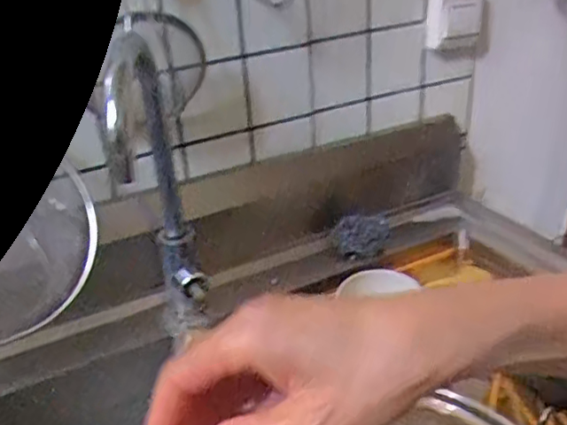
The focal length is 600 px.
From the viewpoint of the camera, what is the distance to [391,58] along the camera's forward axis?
851mm

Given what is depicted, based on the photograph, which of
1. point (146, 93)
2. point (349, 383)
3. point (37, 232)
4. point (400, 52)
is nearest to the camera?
point (349, 383)

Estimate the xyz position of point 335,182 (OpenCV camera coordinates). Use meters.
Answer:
(0.079, -0.045, 0.906)

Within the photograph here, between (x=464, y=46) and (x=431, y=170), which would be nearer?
(x=464, y=46)

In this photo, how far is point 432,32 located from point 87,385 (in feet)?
2.171

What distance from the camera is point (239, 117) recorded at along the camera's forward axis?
2.702 feet

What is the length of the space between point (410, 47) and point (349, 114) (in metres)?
0.125

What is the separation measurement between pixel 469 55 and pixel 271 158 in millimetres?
345

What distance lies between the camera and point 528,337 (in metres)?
0.237

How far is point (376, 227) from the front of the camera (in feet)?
2.809

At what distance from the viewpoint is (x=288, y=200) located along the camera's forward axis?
0.904 metres

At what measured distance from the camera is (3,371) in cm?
67.8

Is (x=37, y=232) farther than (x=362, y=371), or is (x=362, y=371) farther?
(x=37, y=232)

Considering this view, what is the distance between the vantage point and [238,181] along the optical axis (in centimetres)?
85.5

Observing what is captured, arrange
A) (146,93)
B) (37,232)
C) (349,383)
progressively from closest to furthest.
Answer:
(349,383)
(146,93)
(37,232)

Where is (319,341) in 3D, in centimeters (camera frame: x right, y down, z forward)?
(1.4, 5.0, 23.2)

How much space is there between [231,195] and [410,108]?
307mm

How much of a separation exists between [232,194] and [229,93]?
0.149m

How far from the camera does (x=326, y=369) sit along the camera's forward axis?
0.743 feet

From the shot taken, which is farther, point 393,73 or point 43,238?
point 393,73

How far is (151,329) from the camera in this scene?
720 mm

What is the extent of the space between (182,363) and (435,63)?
2.551 feet

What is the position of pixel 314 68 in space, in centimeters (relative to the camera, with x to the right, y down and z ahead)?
(4.4, -20.2, 83.9)
